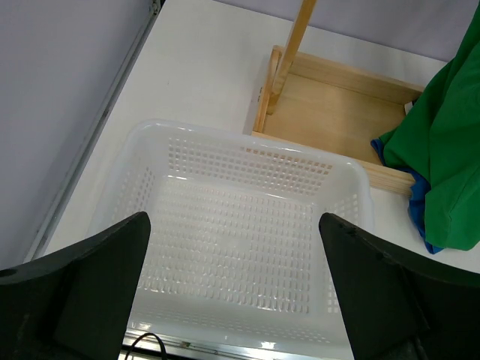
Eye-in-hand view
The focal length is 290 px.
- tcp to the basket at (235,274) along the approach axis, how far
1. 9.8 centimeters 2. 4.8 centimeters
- 1
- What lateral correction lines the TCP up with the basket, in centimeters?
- left 0.7 centimeters
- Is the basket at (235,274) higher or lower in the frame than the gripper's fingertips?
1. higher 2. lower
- 2
